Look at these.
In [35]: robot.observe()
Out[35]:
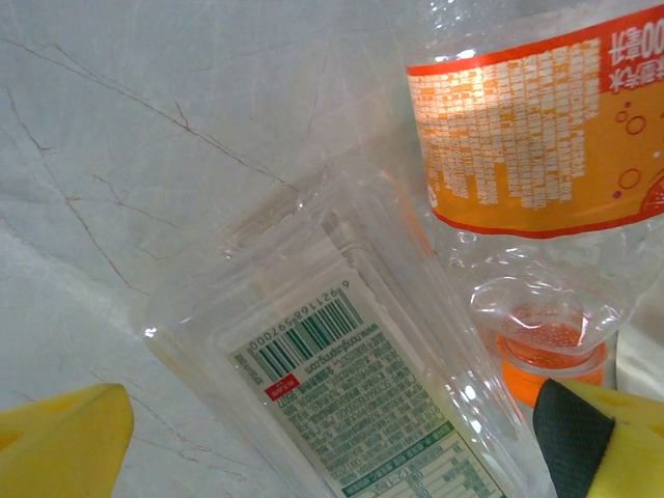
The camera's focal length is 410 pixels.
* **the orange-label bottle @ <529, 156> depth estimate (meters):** 0.081
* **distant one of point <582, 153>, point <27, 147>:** point <27, 147>
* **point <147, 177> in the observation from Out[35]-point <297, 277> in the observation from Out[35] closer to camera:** point <297, 277> in the observation from Out[35]
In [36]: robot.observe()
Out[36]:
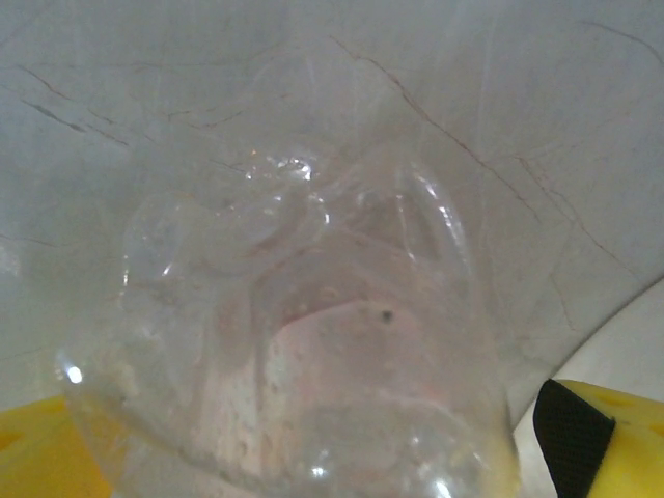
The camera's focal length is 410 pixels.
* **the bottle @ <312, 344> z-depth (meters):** 0.103
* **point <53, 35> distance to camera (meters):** 0.069
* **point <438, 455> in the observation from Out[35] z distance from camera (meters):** 0.085
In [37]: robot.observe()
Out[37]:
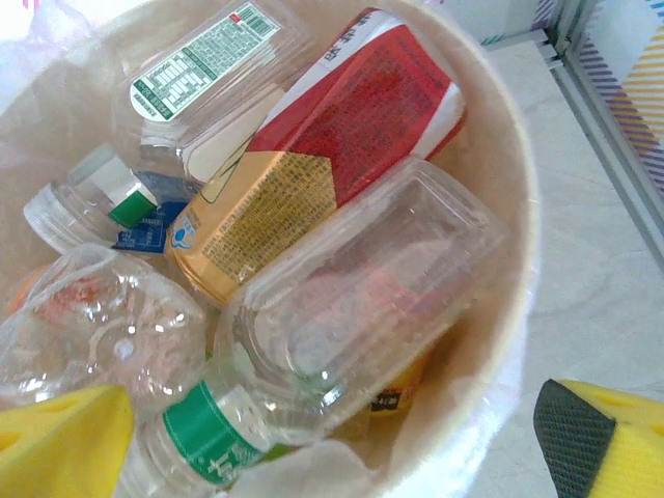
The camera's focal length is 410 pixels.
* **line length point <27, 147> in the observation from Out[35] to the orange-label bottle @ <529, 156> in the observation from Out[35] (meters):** 0.125
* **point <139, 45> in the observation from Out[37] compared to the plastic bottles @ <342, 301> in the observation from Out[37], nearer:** plastic bottles @ <342, 301> in the observation from Out[37]
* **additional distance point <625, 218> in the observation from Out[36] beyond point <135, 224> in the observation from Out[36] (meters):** 0.032
